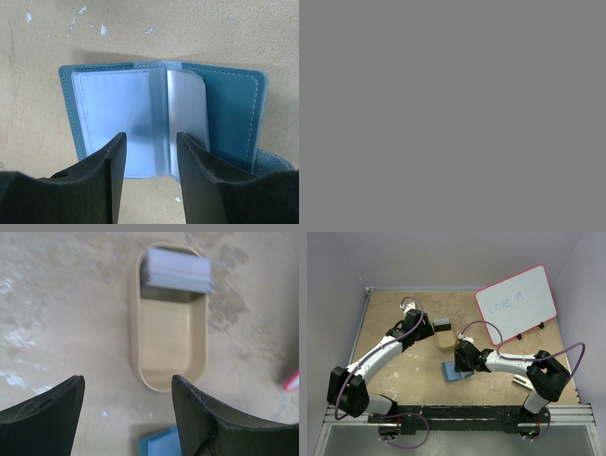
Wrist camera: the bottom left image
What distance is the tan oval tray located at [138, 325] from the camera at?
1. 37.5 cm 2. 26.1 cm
2. 26.1 cm
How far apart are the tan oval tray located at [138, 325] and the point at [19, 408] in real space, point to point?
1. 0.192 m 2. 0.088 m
1. 0.192 m
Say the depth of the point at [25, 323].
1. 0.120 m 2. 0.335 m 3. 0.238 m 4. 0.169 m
3. 0.238 m
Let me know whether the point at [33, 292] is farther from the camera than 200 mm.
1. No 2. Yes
2. Yes
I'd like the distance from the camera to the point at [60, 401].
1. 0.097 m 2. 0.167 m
1. 0.097 m
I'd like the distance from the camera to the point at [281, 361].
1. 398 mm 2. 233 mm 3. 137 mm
1. 398 mm
